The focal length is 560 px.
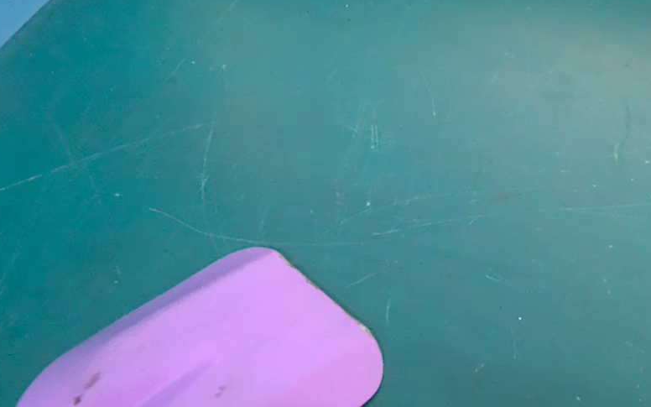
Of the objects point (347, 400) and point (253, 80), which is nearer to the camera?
point (347, 400)

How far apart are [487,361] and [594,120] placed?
0.116 meters

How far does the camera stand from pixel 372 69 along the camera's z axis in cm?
25.7

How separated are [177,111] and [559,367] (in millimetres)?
178

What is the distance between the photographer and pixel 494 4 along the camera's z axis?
0.913 ft

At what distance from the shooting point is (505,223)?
0.197m

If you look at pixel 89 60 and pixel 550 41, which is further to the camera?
pixel 89 60

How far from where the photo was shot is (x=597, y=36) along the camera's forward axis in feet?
0.837

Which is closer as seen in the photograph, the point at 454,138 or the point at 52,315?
the point at 52,315

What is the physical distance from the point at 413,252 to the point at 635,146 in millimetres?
104

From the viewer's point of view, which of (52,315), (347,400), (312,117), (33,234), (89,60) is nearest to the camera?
(347,400)

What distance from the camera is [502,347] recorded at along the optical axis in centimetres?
16.9

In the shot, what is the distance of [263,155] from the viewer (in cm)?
23.3

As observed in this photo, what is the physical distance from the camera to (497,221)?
19.9 cm

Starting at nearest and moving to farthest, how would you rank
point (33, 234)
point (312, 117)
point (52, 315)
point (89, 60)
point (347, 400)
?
point (347, 400) < point (52, 315) < point (33, 234) < point (312, 117) < point (89, 60)

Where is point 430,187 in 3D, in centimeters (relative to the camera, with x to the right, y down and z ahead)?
(4.1, -0.5, 21.2)

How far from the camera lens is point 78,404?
0.160 meters

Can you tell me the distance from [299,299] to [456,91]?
11.5 cm

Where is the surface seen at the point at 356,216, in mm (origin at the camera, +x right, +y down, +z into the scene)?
(13, 5, 209)

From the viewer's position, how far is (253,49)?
27.4 cm

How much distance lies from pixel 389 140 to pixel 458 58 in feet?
0.190

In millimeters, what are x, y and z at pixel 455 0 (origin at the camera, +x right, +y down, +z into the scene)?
(67, -94, 282)

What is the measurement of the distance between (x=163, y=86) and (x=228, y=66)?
2.8cm
